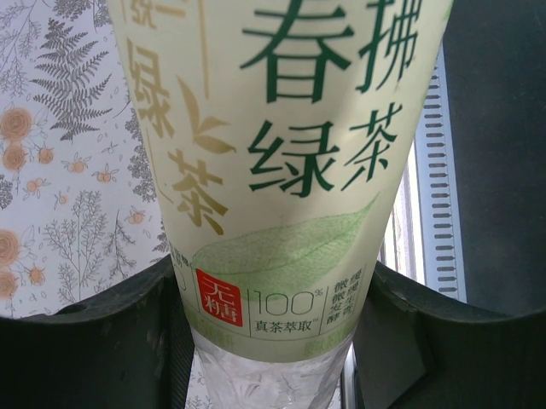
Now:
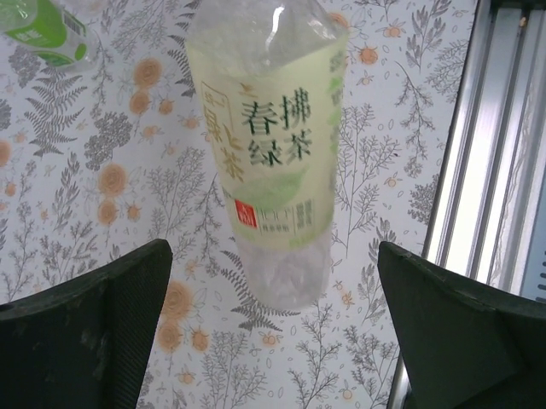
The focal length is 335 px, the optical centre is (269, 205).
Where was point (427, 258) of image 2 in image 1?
hidden
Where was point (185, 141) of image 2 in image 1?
[76, 186]
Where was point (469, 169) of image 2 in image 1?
hidden
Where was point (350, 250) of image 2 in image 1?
hidden
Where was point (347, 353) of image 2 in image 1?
hidden
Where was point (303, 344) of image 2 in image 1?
hidden
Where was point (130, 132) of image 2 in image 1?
[11, 191]
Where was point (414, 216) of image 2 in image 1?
hidden
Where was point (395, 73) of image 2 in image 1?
hidden
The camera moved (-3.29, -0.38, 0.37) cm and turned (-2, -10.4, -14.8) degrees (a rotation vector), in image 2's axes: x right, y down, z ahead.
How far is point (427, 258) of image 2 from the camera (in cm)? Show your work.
Same point in image 1: hidden, so can't triangulate
Depth ≈ 34.0 cm
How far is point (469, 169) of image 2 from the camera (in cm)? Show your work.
Same point in image 1: hidden, so can't triangulate
Depth ≈ 34.0 cm
